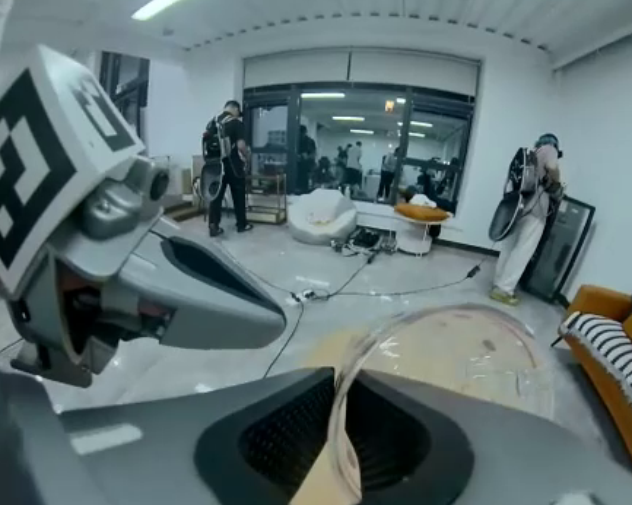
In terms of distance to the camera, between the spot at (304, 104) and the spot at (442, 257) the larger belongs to the spot at (304, 104).
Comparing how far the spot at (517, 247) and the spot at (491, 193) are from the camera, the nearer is the spot at (517, 247).
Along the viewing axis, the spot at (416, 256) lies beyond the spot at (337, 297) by 0.77 meters.
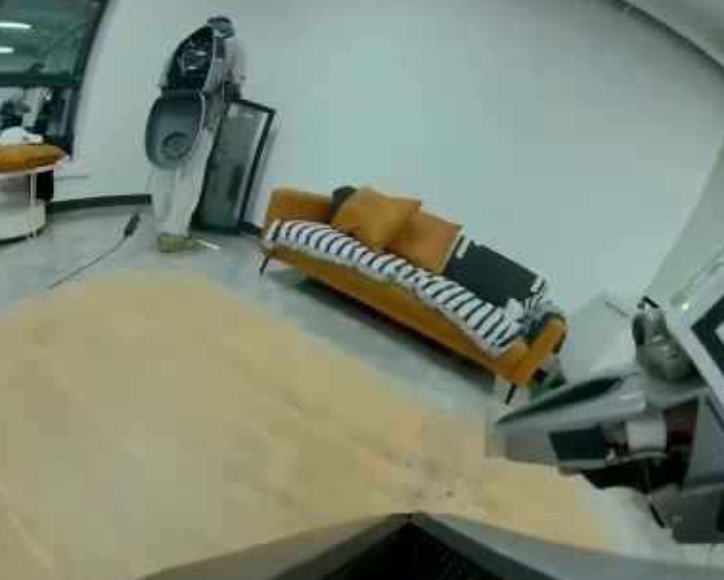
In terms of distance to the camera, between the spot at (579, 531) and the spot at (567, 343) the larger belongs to the spot at (567, 343).
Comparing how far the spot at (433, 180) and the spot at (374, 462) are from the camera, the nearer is the spot at (374, 462).
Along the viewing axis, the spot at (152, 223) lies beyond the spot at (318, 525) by 1.93 meters.
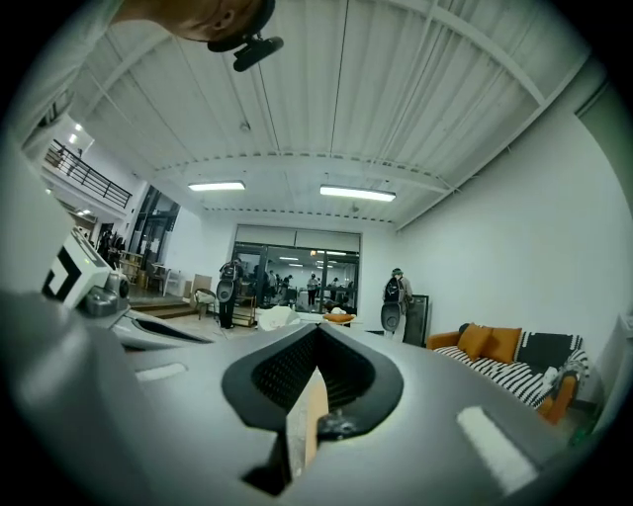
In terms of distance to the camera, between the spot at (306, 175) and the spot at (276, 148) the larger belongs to the spot at (306, 175).
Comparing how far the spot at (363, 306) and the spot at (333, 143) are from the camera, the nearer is the spot at (333, 143).
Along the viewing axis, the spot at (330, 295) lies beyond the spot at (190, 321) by 1.36 meters.
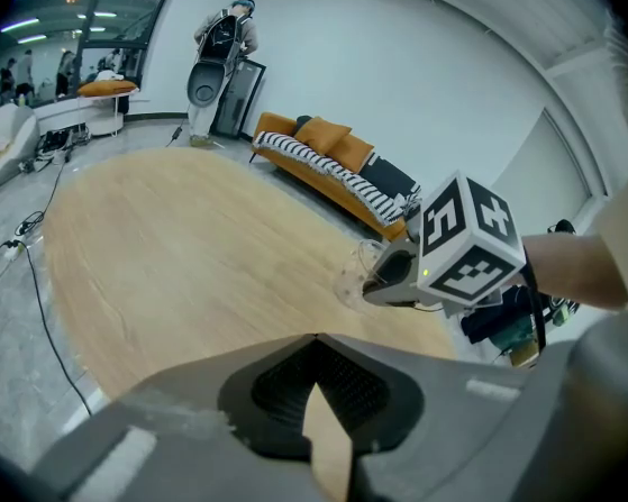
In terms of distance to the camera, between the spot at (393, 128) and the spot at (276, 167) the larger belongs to the spot at (276, 167).
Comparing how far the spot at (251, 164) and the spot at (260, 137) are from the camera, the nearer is the spot at (260, 137).
